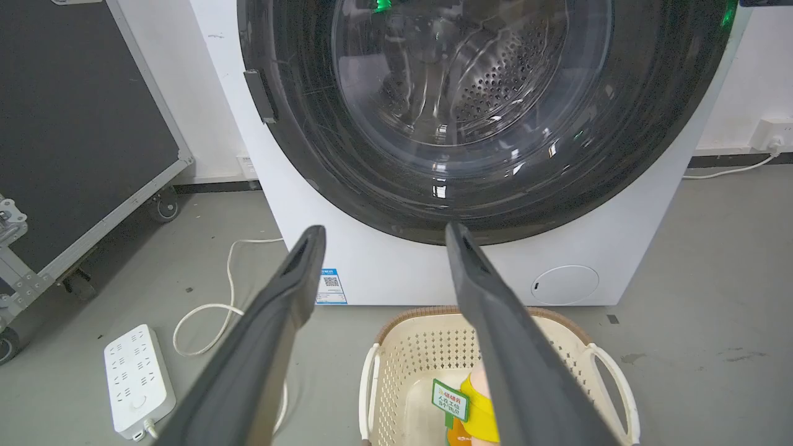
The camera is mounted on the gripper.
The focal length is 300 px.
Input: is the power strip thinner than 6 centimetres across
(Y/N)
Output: N.
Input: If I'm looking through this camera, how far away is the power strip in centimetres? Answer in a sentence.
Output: Measured from the camera, the power strip is 55.4 centimetres away.
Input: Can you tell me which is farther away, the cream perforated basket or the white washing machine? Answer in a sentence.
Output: Between the white washing machine and the cream perforated basket, the one that lies farther from the camera is the cream perforated basket.
